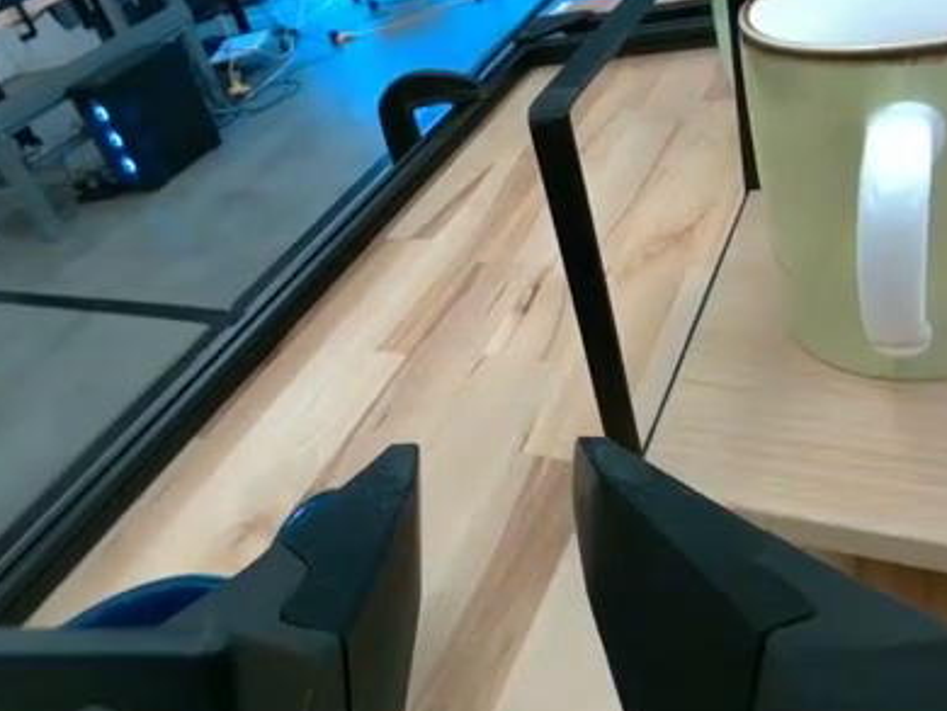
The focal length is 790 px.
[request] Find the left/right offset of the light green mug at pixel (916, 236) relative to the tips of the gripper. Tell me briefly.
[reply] Should be 4.3 in to the right.
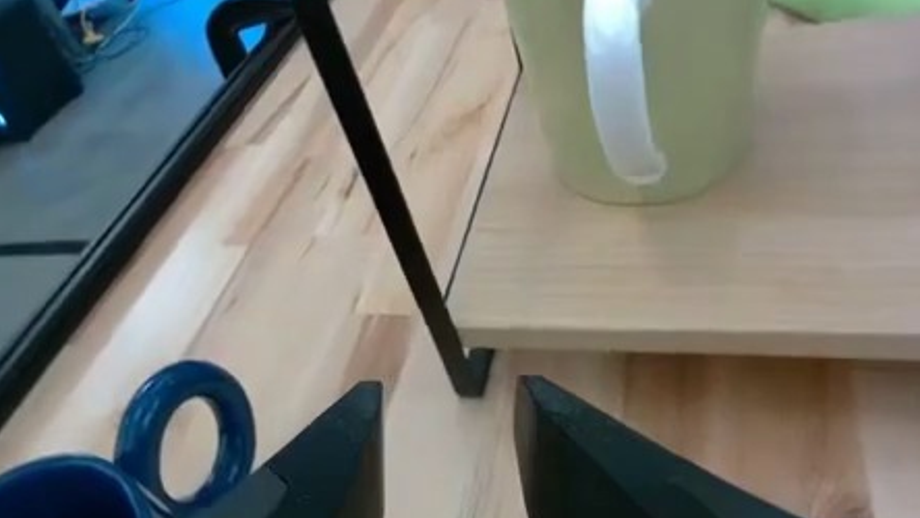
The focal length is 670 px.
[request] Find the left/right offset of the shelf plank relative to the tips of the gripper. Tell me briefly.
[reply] Should be 5.8 in to the right.
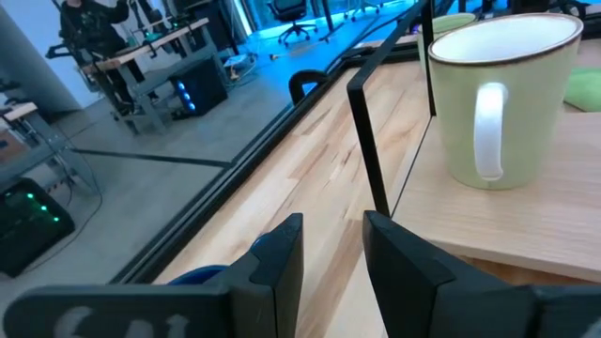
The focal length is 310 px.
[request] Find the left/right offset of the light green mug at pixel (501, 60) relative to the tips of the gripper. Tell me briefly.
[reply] Should be 4.6 in to the right.
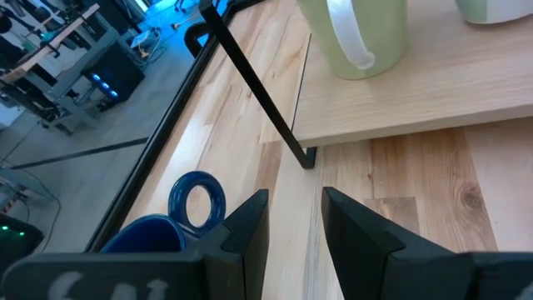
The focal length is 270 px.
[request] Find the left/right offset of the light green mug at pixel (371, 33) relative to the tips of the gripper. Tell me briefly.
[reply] Should be 2.8 in to the right.
